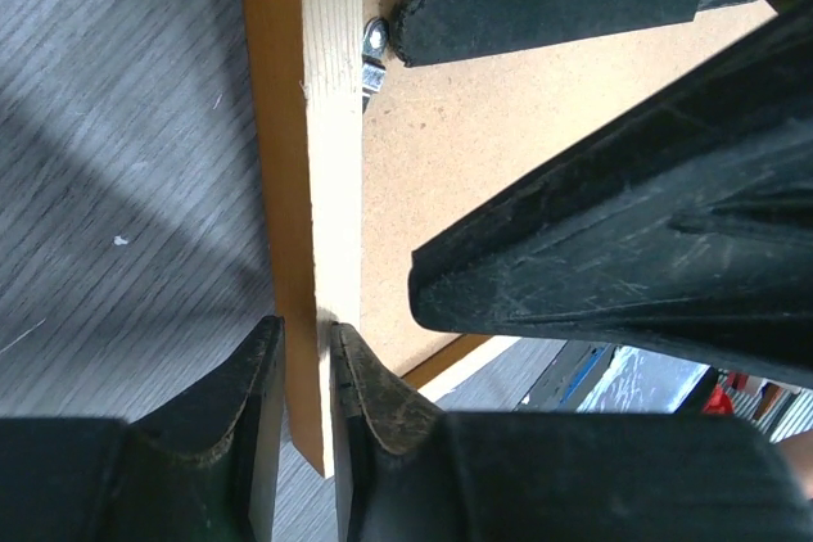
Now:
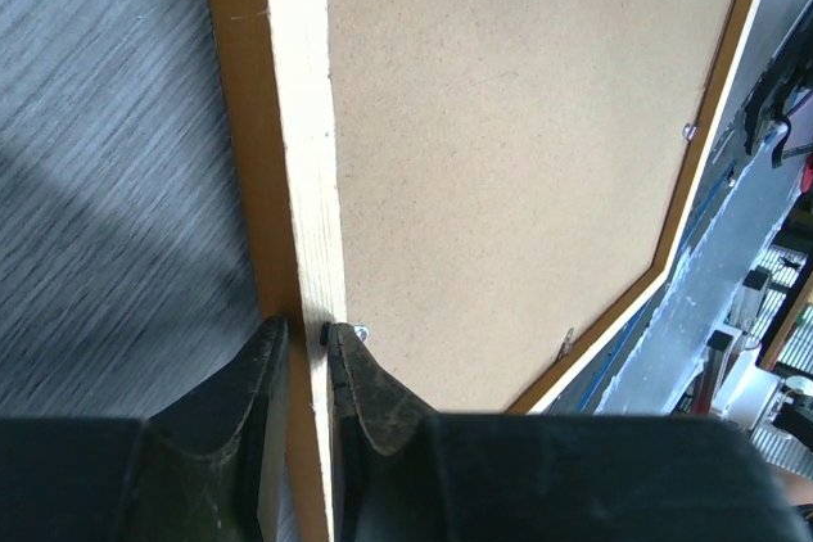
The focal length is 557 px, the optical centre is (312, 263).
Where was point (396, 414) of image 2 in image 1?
on the gripper
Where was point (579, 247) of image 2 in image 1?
[660, 73]
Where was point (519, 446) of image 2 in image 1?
on the gripper
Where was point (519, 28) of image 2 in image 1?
out of view
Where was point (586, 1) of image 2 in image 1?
out of view
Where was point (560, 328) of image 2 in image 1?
hidden
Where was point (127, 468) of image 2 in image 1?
on the gripper
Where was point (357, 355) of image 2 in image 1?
on the gripper
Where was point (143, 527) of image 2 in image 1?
on the gripper
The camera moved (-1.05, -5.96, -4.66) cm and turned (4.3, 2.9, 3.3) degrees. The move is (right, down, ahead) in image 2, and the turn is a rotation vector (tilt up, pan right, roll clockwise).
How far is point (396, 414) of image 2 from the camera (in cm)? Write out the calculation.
In image 1: it moves with the camera, so can't triangulate
Depth: about 8.2 cm
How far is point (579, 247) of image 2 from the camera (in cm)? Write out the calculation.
In image 1: (660, 73)
Lens distortion: small
Corrected for the turn = (660, 73) rotated by (-4.3, -2.9, -3.3) degrees = (605, 106)
Disparity in y = 106 - 247 = -141 px
Pixels from centre = 106 - 263 = -157 px
Depth = (focal length * move down - pixels from centre * move ahead) / disparity = (557 * (-5.96) - (-157) * (-4.66)) / (-141) = (-3319.72 - 731.62) / (-141) = -4051.34 / (-141) = 28.7 cm
